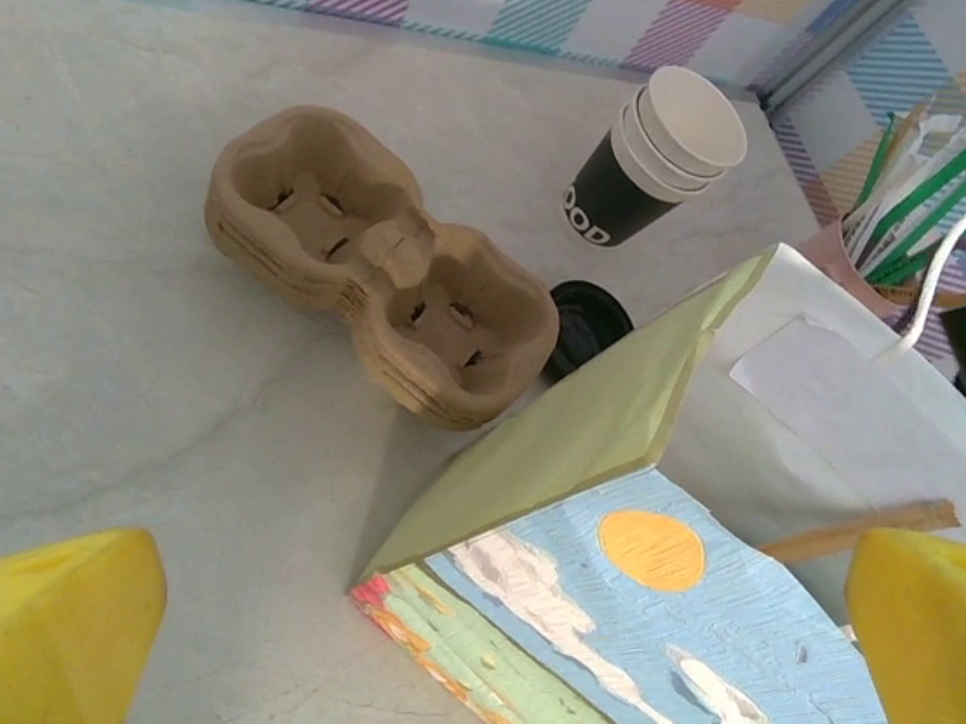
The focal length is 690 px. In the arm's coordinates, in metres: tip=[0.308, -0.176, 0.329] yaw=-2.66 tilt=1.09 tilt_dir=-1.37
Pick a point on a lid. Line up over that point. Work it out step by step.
Lid: at (585, 324)
Where the gripper would land: (202, 694)
Gap right in the picture: about 0.221 m
Gap up in the picture: about 0.251 m
Picture right, in the arm's axes = (cos(yaw), sin(yaw)) = (cos(-2.66), sin(-2.66)) = (-0.886, -0.463)
Picture up, in the arm's axes = (-sin(yaw), cos(yaw)) = (0.463, -0.886)
Move = gap right * picture right + gap up * picture up = 0.221 * (-0.886, -0.463) + 0.251 * (0.463, -0.886) = (-0.080, -0.325) m
Target = tip + move = (0.308, -0.176) + (-0.080, -0.325) = (0.228, -0.501) m
Length of the move = sqrt((-0.080)^2 + (-0.325)^2) = 0.335 m
Lined up to begin with (within 0.02 m)? 0.335 >= 0.02, so no
